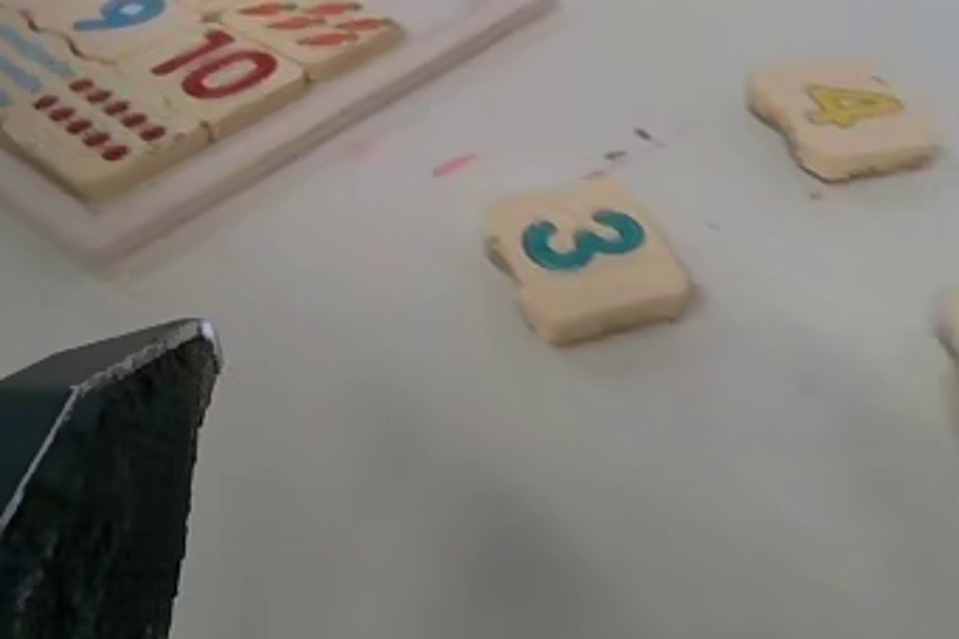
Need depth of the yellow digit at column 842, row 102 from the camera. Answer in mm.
223 millimetres.
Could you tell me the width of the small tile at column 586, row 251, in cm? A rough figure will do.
3 centimetres.
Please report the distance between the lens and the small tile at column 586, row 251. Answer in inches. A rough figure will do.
7 inches.
